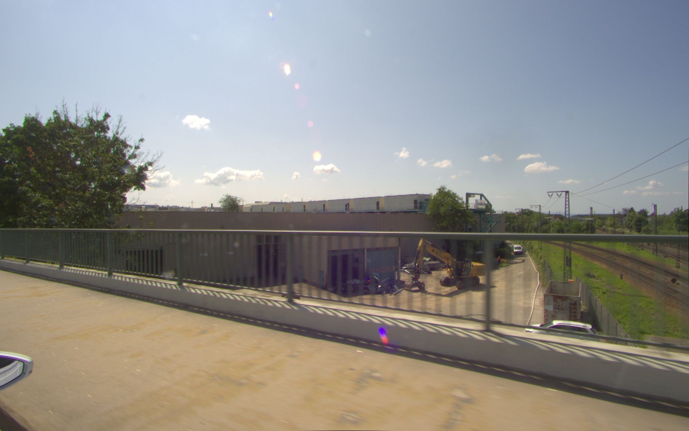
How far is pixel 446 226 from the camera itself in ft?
220

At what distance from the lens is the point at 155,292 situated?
6.02 meters

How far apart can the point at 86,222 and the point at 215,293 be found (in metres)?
24.5

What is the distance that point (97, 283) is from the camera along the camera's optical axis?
720 centimetres

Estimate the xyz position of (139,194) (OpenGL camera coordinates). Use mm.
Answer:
(-10568, 1351, -18138)

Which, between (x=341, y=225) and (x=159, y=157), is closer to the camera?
(x=159, y=157)

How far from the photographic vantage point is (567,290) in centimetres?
3361

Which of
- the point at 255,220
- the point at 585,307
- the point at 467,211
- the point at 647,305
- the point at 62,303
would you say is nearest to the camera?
the point at 62,303

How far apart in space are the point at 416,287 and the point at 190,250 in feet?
135

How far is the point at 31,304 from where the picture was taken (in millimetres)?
5809

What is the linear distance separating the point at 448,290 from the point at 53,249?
4073 centimetres

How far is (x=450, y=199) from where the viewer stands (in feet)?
220

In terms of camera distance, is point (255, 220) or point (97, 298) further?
point (255, 220)

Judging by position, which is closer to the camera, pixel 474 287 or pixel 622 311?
pixel 622 311

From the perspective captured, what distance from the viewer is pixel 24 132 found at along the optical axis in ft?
71.6

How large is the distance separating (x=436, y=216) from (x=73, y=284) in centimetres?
6836

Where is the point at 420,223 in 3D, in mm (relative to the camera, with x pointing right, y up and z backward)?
(14791, -198, -68792)

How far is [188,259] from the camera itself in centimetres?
584

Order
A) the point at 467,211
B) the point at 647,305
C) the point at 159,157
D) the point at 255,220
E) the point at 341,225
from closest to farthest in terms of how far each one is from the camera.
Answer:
the point at 159,157, the point at 647,305, the point at 255,220, the point at 341,225, the point at 467,211

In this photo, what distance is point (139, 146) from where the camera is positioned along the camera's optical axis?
18.2m

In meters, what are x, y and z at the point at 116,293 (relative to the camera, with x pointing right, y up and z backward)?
(-4.20, -1.26, -6.47)

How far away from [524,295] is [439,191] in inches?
1223

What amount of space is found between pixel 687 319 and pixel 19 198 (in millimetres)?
53191
